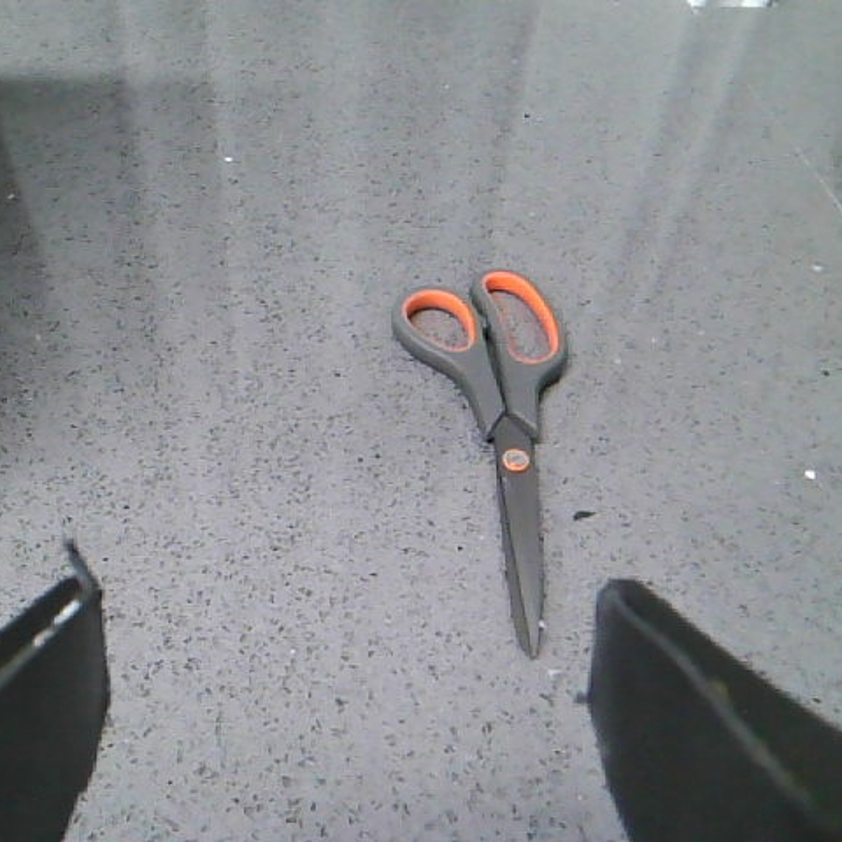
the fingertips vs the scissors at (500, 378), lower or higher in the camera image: lower
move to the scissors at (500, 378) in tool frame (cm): right by 6.5; down by 5.2; forward by 25.9
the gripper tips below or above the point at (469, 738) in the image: above
